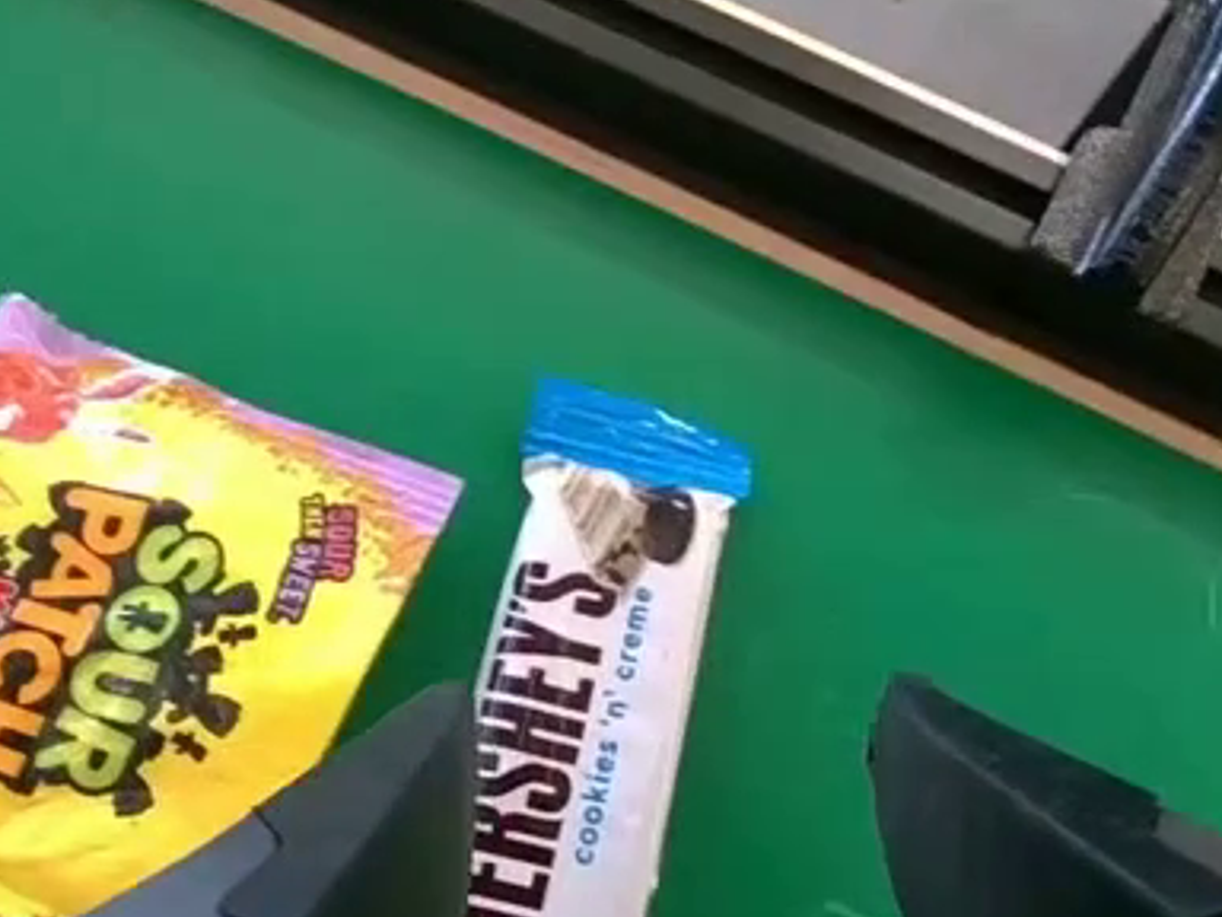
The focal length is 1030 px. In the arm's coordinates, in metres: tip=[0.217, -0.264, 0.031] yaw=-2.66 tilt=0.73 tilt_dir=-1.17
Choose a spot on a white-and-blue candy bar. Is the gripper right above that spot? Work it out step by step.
White-and-blue candy bar: pixel (587, 765)
Going straight down, the gripper lands at: (654, 761)
Offset right in the image ≈ -0.009 m
Offset up in the image ≈ -0.001 m
Image right, in the arm's axes = (cos(yaw), sin(yaw)) = (cos(-2.66), sin(-2.66)) = (-0.886, -0.463)
Image up, in the arm's axes = (-sin(yaw), cos(yaw)) = (0.463, -0.886)
Move = offset right × image right + offset up × image up = -0.009 × (-0.886, -0.463) + (-0.001) × (0.463, -0.886) = (0.008, 0.005) m
New position = tip + move = (0.217, -0.264) + (0.008, 0.005) = (0.225, -0.259) m
Distance to move = √(0.008² + 0.005²) = 0.009 m
Lined up (within 0.02 m)? 0.009 < 0.02, so yes
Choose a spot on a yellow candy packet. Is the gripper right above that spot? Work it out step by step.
Yellow candy packet: pixel (58, 622)
Going straight down, the gripper lands at: (654, 761)
Offset right in the image ≈ -0.076 m
Offset up in the image ≈ 0.015 m
Image right, in the arm's axes = (cos(yaw), sin(yaw)) = (cos(-2.66), sin(-2.66)) = (-0.886, -0.463)
Image up, in the arm's axes = (-sin(yaw), cos(yaw)) = (0.463, -0.886)
Move = offset right × image right + offset up × image up = -0.076 × (-0.886, -0.463) + 0.015 × (0.463, -0.886) = (0.074, 0.022) m
New position = tip + move = (0.217, -0.264) + (0.074, 0.022) = (0.291, -0.242) m
Distance to move = √(0.074² + 0.022²) = 0.077 m
Lined up (within 0.02 m)? 0.077 ≥ 0.02, so no
